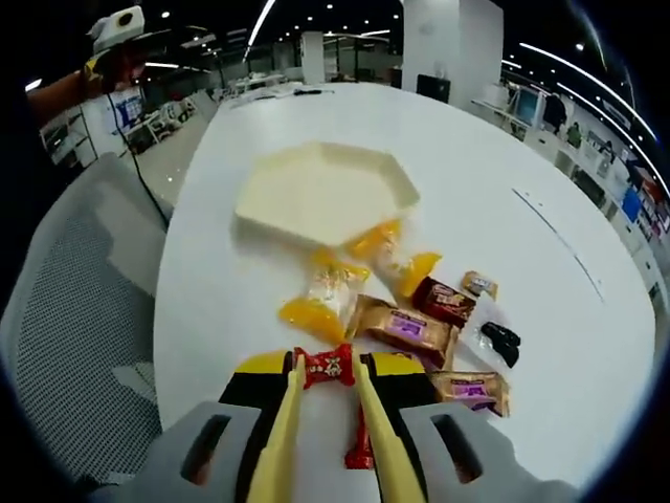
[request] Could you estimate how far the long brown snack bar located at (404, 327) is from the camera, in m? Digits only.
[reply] 0.144
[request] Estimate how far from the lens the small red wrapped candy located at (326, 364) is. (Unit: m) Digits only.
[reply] 0.129
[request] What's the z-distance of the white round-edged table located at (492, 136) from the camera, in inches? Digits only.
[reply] 21.4
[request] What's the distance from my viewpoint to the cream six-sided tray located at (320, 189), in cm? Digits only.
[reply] 28.1
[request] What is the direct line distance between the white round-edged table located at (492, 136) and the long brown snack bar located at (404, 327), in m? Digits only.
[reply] 0.813
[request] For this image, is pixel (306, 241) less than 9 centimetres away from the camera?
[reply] no
